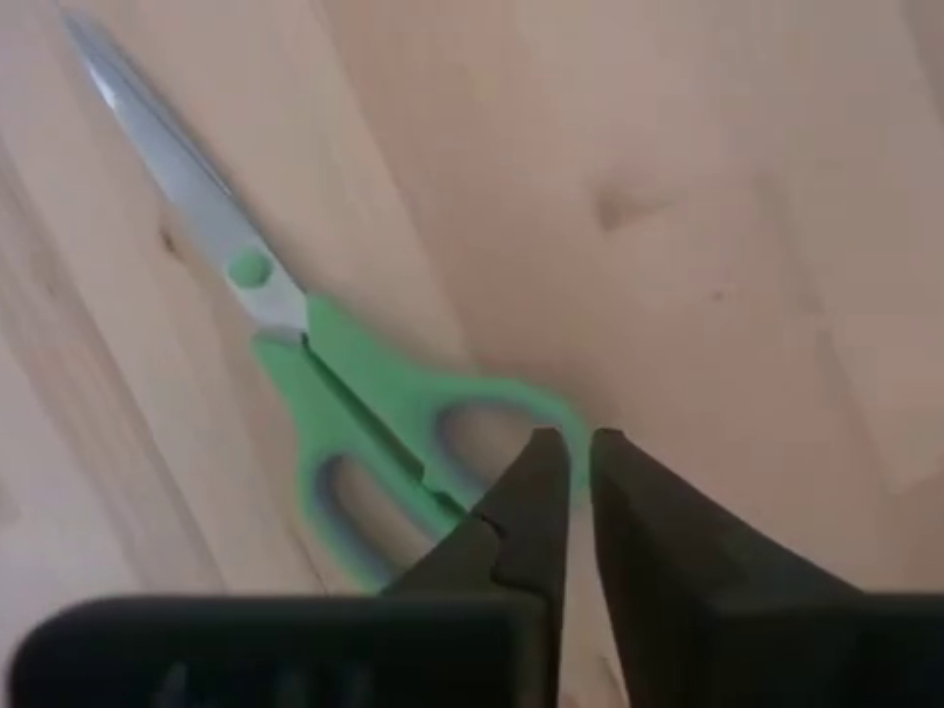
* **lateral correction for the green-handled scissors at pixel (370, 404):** left
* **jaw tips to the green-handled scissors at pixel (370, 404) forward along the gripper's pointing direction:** 59 millimetres
